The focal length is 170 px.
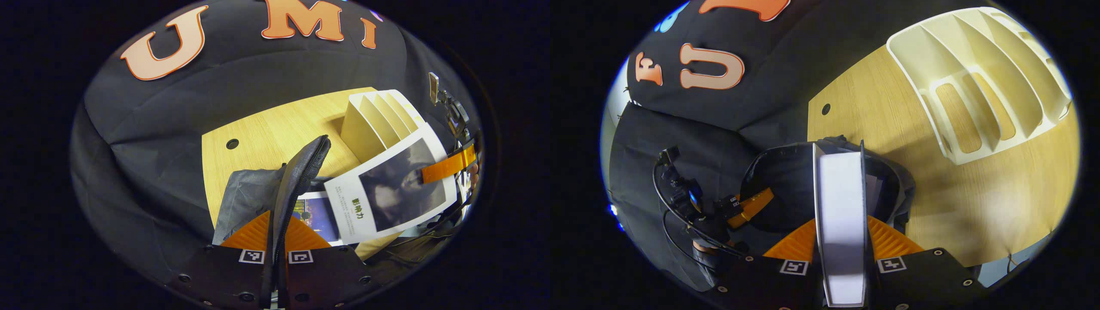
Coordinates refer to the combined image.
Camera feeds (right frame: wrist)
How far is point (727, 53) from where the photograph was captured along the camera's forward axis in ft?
1.226

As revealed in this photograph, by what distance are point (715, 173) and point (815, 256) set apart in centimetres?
93.9

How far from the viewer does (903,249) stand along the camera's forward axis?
0.075 metres

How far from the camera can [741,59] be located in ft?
1.407

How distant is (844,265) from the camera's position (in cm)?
9.1

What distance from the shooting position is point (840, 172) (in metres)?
0.113

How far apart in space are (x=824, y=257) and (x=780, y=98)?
80.5cm

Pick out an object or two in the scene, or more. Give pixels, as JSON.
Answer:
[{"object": "cream slotted bookshelf", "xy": [982, 86]}, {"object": "table", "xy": [992, 208]}, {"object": "open schoolbag", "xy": [779, 187]}]

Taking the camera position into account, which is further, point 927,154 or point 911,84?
point 927,154

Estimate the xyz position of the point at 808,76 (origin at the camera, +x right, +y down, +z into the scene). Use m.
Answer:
(-0.078, -0.379, 0.617)

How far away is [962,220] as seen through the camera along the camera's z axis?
0.210 metres

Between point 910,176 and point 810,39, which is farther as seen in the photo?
point 810,39

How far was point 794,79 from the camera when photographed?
0.621m

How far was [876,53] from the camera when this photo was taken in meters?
0.471

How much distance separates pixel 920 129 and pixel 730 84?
738 mm

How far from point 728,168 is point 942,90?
3.412 feet

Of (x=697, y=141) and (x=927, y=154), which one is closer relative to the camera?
(x=927, y=154)

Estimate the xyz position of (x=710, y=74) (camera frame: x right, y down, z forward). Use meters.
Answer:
(-0.477, -0.362, 0.453)
